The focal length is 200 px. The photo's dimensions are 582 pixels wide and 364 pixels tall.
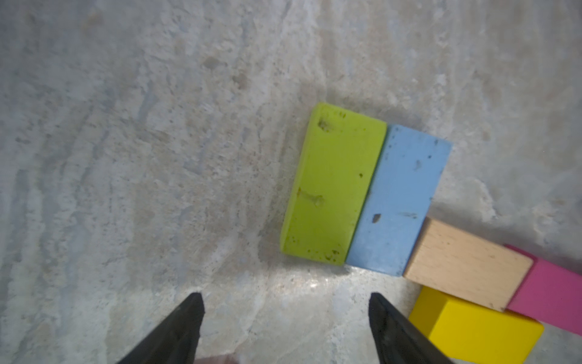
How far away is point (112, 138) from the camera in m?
0.088

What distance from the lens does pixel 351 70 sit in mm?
89

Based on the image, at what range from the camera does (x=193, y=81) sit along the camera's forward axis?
8.6cm

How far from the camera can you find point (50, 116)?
0.279 ft

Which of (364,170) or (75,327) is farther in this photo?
(75,327)

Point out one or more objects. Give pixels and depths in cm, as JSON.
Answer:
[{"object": "green block", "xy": [333, 186], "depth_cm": 8.5}]

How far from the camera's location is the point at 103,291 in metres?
0.103

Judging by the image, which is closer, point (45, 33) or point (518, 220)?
point (45, 33)

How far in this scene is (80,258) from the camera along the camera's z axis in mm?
99

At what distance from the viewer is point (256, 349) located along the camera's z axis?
0.379 ft

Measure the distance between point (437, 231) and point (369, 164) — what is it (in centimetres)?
4.4

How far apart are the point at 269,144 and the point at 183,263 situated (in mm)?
70

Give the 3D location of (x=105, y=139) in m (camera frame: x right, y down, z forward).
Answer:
(-0.078, -0.019, 0.088)

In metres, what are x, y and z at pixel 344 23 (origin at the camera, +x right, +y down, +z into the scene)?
(0.024, -0.063, 0.085)

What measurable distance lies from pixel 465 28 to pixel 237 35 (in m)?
0.098

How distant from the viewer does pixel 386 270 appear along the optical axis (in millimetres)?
95

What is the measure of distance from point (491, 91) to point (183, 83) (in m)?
0.139
